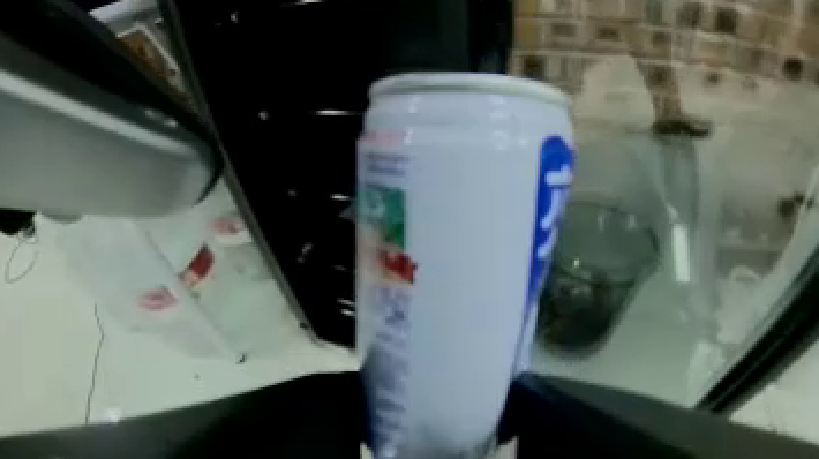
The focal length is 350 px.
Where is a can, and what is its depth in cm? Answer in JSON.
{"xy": [453, 305], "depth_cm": 6.9}
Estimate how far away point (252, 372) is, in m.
0.71
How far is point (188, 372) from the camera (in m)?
0.72
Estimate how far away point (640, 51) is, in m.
0.54
